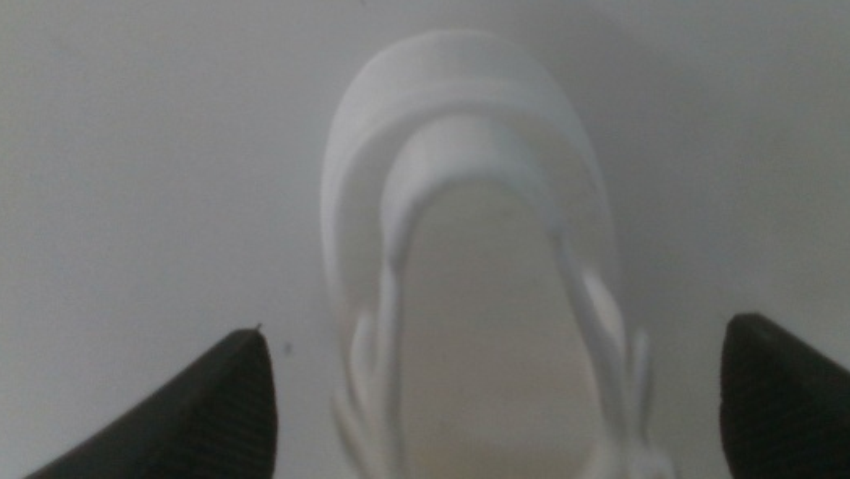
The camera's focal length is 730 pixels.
Q: Gripper-frame vertical error to the shoe @ (476, 252)? (in m) No need to be exact.
A: 0.01 metres up
